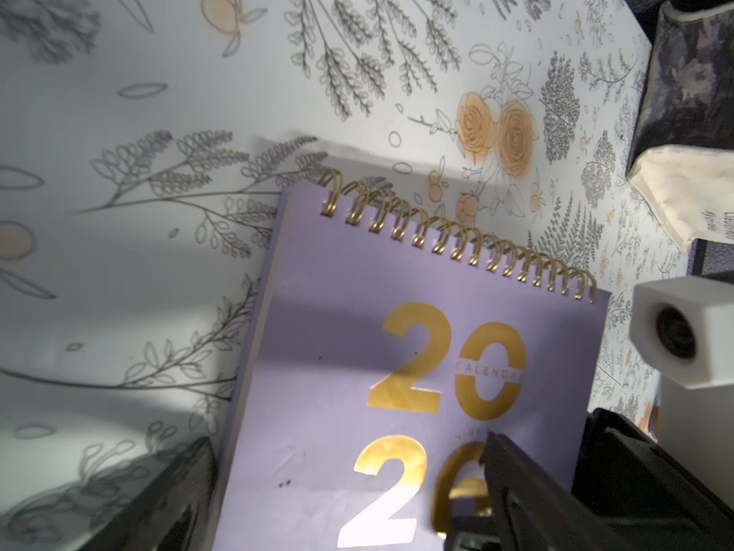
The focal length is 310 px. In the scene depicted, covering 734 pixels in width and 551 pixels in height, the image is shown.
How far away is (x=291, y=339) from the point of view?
3.65 inches

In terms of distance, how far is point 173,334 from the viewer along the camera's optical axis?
0.275 feet

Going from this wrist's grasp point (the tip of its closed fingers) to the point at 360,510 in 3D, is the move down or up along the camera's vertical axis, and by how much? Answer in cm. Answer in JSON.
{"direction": "down", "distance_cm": 2.8}

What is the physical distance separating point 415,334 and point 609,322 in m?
0.34

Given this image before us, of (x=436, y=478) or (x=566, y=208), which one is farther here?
(x=566, y=208)

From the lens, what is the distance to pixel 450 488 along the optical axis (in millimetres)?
128

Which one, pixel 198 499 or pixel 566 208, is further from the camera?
pixel 566 208

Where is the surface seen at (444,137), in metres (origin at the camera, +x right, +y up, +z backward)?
(0.036, 0.060, -0.146)

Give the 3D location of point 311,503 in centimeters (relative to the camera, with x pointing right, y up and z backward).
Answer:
(-1.9, -7.0, -10.1)

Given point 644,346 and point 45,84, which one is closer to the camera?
point 45,84

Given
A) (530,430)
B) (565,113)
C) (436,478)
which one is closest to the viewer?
(436,478)

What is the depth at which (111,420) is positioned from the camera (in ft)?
0.25

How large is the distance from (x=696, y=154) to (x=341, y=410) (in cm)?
37.8

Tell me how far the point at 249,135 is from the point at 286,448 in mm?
91

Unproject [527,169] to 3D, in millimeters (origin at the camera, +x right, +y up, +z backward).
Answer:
(98, 61, -197)

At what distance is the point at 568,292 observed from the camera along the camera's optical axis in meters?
0.15

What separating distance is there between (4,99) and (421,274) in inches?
4.43

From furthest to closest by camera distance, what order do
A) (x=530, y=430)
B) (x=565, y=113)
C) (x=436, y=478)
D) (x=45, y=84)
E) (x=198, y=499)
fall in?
(x=565, y=113)
(x=530, y=430)
(x=436, y=478)
(x=198, y=499)
(x=45, y=84)

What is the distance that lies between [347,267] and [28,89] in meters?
0.08

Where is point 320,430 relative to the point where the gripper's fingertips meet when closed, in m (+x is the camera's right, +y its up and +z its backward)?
(-0.009, 0.003, -0.005)

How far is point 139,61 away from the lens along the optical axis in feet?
0.24

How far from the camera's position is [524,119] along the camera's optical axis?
0.19 meters

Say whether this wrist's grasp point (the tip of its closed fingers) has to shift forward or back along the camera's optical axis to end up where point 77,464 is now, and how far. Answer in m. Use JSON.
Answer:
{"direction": "back", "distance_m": 0.022}

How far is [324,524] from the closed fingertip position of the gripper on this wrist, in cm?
3.2

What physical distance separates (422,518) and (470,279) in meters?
0.09

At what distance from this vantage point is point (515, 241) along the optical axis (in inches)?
7.85

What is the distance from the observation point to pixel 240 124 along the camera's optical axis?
89 millimetres
